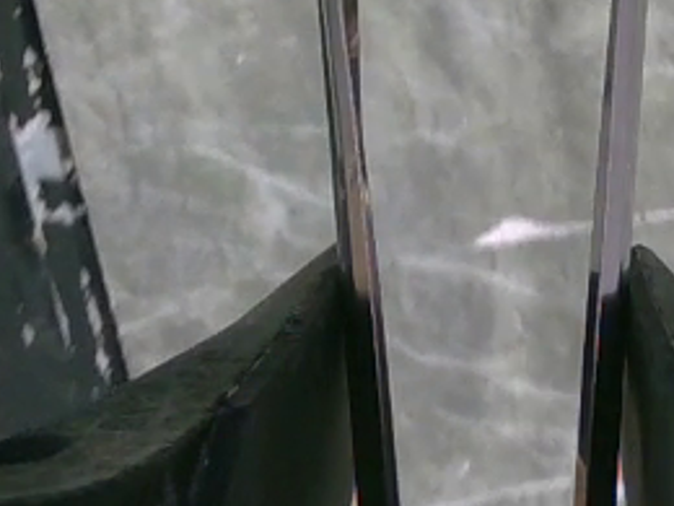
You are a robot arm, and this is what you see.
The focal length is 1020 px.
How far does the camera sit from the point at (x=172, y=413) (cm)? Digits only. 9.2
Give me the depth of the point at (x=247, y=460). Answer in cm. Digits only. 7.9
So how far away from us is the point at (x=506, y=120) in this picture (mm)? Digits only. 274
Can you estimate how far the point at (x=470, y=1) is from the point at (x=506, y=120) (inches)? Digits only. 1.3
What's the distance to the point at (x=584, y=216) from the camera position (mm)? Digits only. 281
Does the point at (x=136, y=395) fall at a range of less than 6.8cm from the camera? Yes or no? No
